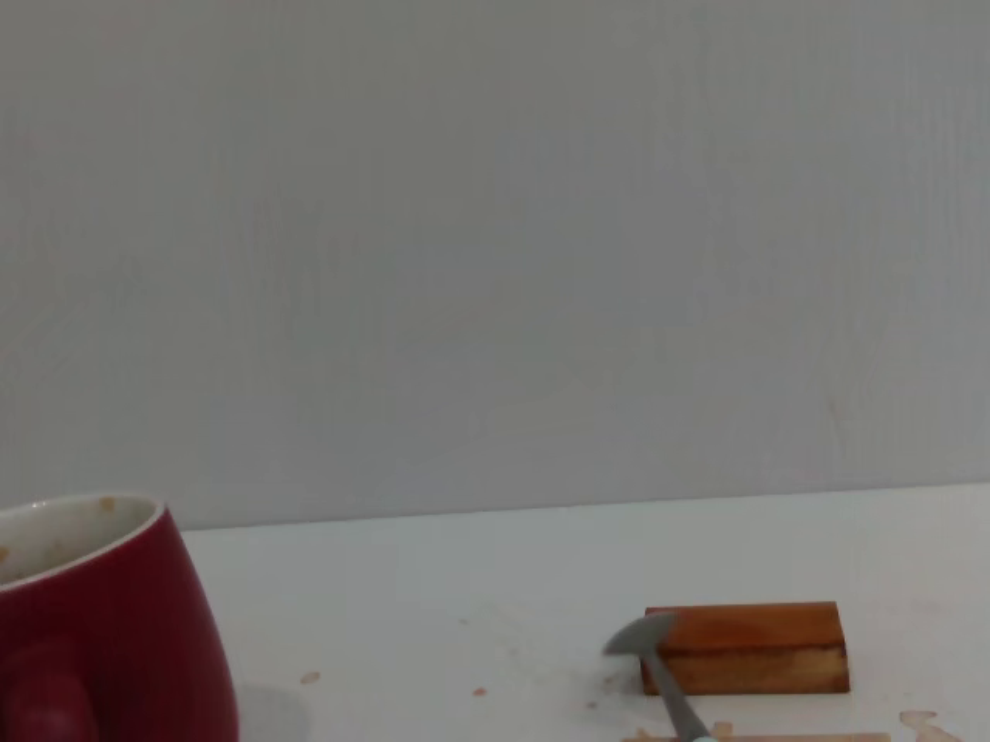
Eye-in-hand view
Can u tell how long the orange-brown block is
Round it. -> approx. 5 cm
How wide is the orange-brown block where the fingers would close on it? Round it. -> approx. 3 cm
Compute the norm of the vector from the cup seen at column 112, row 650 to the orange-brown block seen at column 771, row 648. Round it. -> approx. 18 cm
